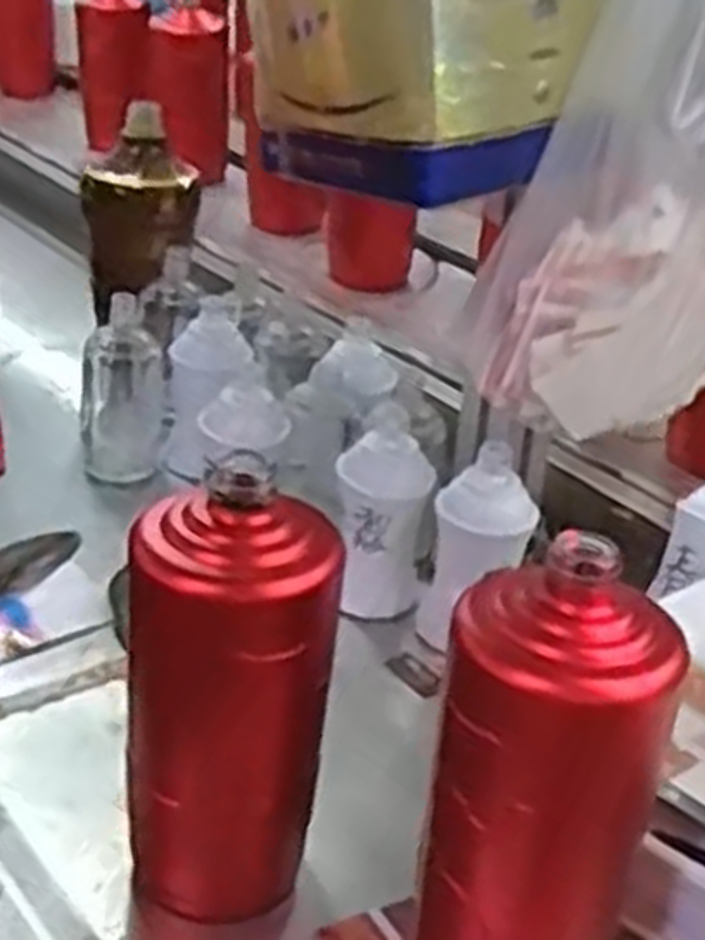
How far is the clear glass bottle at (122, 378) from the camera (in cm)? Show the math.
Endpoints: (127, 293), (119, 486)
Actual size: about 13.1 cm
Size in pixels = sqrt((127 - 119)^2 + (486 - 293)^2) = 193 px
Focal length: about 1300 px
Depth = focal length * actual size / size in pixels = 1300 * 13.1 / 193 = 88.2 cm
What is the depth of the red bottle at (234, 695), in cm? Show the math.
Endpoints: (237, 448), (237, 939)
Actual size: about 20.5 cm
Size in pixels = 939 - 448 = 491 px
Depth = focal length * actual size / size in pixels = 1300 * 20.5 / 491 = 54.3 cm
